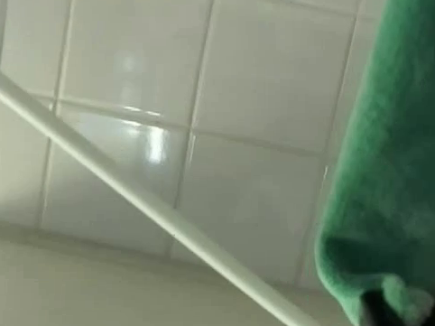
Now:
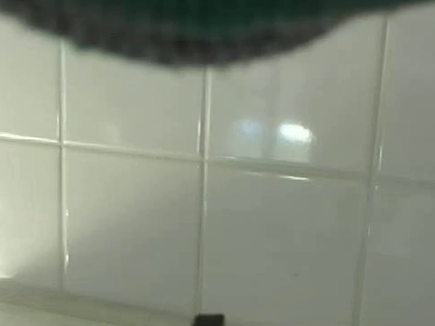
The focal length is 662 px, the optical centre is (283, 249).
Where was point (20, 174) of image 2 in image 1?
[9, 120]
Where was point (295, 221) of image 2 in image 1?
[260, 185]
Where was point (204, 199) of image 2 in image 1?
[185, 160]
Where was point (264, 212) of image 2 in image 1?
[235, 176]
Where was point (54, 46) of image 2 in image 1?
[62, 14]
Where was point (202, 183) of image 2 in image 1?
[185, 147]
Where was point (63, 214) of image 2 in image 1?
[48, 160]
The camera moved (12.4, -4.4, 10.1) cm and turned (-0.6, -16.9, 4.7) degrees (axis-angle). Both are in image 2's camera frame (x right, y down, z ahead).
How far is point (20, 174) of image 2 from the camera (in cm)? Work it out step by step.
Same point in image 1: (9, 120)
Lens distortion: small
Without the rotation = (9, 120) rotated by (0.6, 16.9, -4.7) degrees = (209, 136)
Parallax in x = 209 − 20 = 189 px
Pixels from centre = 209 − 283 = -74 px
Depth = (focal length × move right − pixels from centre × move ahead) ÷ parallax = (662 × 12.4 − (-74) × 10.1) ÷ 189 = (8208.8 − (-747.4)) ÷ 189 = 8956.2 ÷ 189 = 47.4 cm
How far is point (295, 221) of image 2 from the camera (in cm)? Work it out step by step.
Same point in image 1: (260, 185)
Lens distortion: small
Without the rotation = (260, 185) rotated by (0.6, 16.9, -4.7) degrees = (453, 170)
Parallax in x = 453 − 295 = 158 px
Pixels from centre = 453 − 283 = 170 px
Depth = (focal length × move right − pixels from centre × move ahead) ÷ parallax = (662 × 12.4 − 170 × 10.1) ÷ 158 = (8208.8 − 1717) ÷ 158 = 6491.8 ÷ 158 = 41.1 cm
